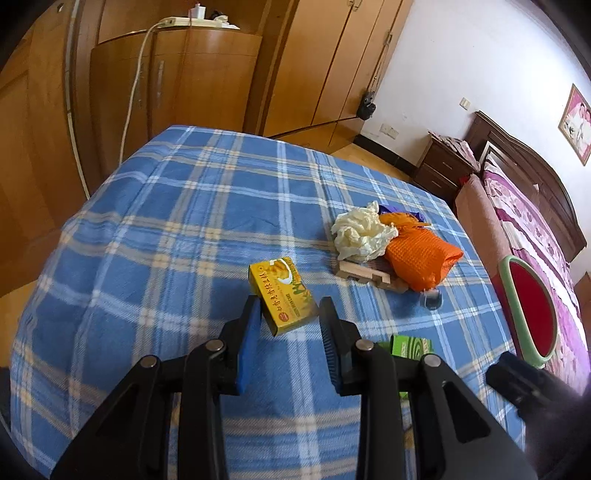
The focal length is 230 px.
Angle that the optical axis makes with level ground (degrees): 45
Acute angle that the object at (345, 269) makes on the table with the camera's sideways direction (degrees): 7
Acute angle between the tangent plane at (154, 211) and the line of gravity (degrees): 90
